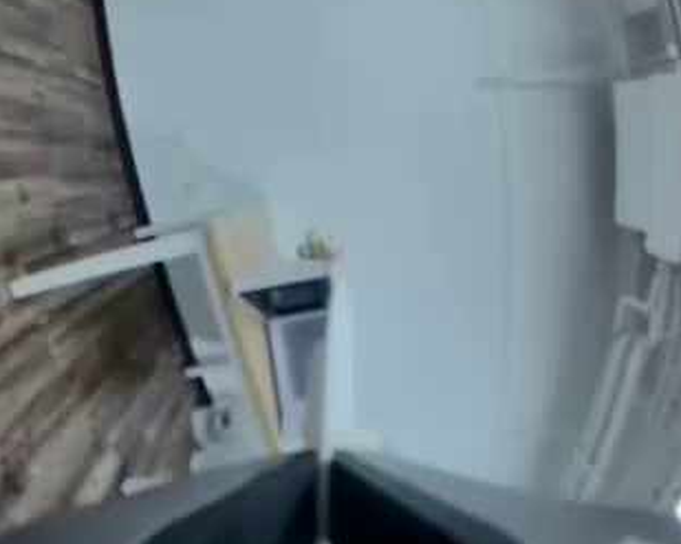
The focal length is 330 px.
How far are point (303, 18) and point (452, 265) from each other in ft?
5.15

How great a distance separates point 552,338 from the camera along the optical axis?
87.94 inches

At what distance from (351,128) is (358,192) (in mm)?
332

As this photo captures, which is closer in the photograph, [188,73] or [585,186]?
[188,73]

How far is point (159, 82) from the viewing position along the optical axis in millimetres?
1441

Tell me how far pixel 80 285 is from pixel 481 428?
2.80 m

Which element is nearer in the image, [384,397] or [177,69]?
[177,69]

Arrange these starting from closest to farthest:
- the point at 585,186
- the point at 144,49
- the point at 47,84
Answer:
the point at 47,84 → the point at 144,49 → the point at 585,186

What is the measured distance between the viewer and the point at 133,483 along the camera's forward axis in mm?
1066

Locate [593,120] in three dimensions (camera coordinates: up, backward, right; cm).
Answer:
(99.3, -178.5, 164.2)

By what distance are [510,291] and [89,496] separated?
2.44m

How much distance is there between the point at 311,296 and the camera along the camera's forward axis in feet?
3.25

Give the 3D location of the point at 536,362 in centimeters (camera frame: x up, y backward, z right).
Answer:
(-67.0, -228.2, 149.0)

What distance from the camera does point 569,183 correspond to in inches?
74.60

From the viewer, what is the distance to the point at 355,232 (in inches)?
70.69

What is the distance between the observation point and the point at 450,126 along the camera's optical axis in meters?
1.70

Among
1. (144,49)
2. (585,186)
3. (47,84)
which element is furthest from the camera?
(585,186)

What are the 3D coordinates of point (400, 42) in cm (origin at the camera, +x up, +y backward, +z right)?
(118.8, -153.5, 31.7)

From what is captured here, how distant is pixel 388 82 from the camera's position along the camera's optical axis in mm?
1590

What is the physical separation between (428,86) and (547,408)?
8.621 ft

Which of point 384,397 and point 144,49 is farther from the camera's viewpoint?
point 384,397

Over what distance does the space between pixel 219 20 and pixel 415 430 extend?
9.352 feet

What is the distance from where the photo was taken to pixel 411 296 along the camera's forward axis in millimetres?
1955
